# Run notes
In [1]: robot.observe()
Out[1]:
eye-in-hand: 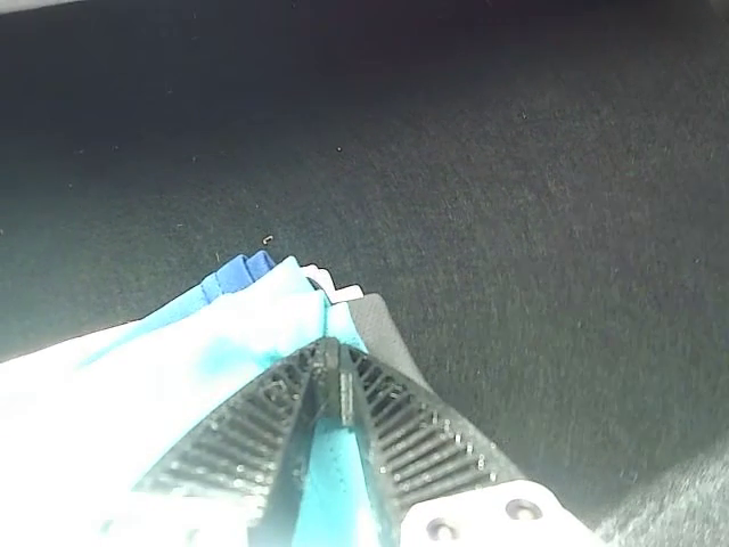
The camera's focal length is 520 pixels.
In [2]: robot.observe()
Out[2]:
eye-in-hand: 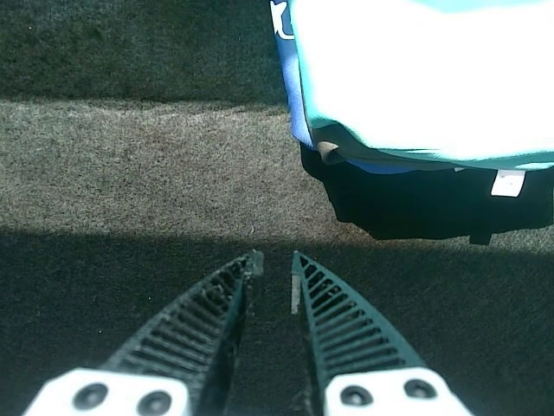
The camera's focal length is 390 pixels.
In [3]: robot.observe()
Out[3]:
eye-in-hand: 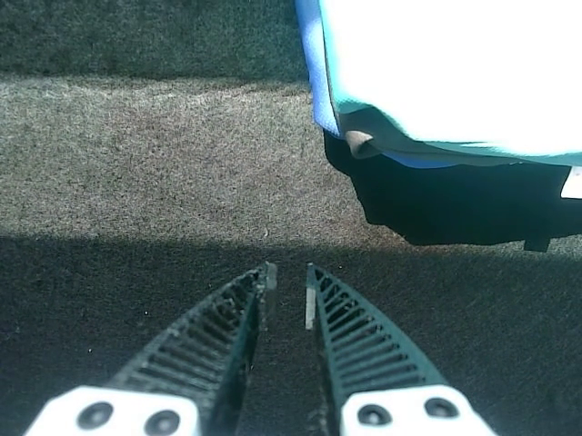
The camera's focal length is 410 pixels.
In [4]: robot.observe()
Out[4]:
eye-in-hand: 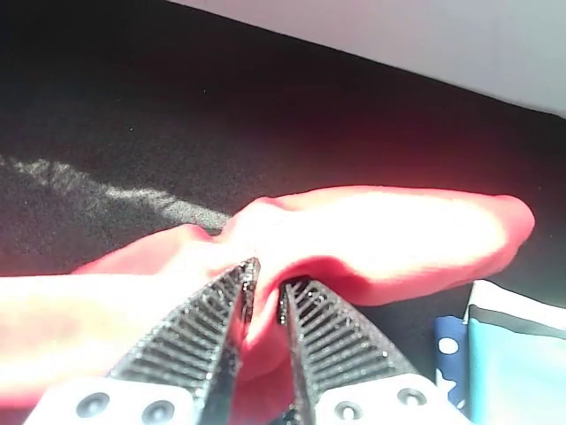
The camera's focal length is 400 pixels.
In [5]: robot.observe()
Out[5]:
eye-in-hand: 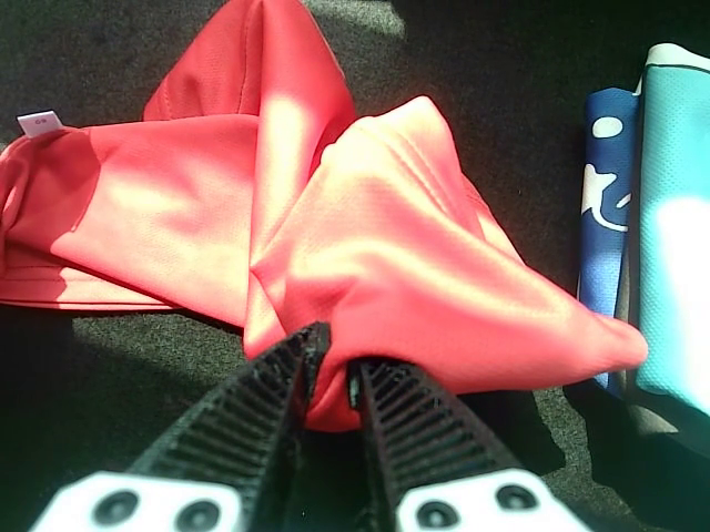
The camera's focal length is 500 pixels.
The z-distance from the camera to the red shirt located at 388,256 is 137 millimeters.
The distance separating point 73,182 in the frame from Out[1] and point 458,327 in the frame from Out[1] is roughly 161 millimeters.
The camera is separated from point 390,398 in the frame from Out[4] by 76 millimeters.
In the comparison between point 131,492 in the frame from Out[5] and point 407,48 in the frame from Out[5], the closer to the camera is point 131,492 in the frame from Out[5].
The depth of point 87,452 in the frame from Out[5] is 239 millimeters.
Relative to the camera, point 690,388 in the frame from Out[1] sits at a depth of 202 millimeters.
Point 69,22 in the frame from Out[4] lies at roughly 391 millimeters from the camera.
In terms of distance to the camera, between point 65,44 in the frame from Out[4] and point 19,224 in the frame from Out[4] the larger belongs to point 65,44 in the frame from Out[4].
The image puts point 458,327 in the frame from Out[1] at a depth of 202 millimeters.
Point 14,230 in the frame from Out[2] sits 255 millimeters from the camera.
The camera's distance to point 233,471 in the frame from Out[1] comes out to 87 millimeters.
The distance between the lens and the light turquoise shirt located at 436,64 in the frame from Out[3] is 152 millimeters.
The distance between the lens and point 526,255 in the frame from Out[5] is 244 millimeters.
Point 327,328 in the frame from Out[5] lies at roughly 136 millimeters from the camera.
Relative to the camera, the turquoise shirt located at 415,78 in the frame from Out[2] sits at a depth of 188 millimeters.
